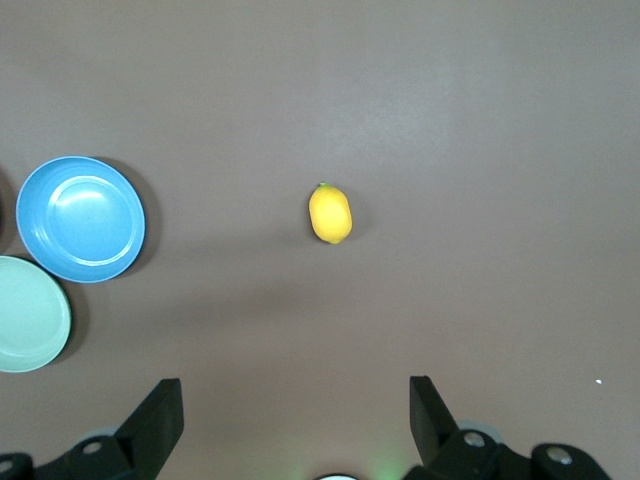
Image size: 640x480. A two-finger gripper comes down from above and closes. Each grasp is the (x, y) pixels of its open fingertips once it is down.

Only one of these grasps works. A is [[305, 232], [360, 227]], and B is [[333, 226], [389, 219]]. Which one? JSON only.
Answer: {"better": "A", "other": "finger_hits_object"}

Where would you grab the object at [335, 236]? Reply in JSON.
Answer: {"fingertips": [[304, 219], [356, 208]]}

